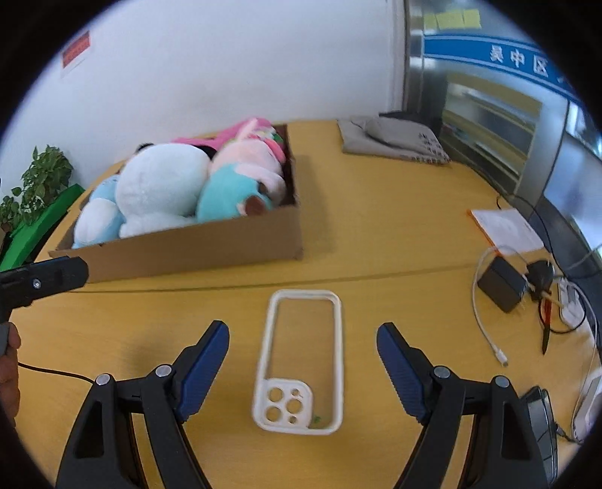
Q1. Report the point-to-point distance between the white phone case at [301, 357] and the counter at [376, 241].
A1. 7.7 inches

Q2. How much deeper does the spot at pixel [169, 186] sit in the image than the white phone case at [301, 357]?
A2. 1.6 inches

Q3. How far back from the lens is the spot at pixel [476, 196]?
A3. 16.3 inches

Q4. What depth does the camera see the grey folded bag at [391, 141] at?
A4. 20.7 inches

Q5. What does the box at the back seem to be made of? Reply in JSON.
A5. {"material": "cardboard"}

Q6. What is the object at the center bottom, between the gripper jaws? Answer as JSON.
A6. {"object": "phone case"}

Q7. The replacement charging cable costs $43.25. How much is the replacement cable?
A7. The replacement cable costs $43.25.

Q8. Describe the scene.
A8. A gripper with two dark jaws reaches over a yellow-brown wooden table, with a white-edged item lying between them. Behind it sit a container of soft toys and a folded grey cloth item, while cables and a black charger clutter the right side. A leafy plant stands at the far left.

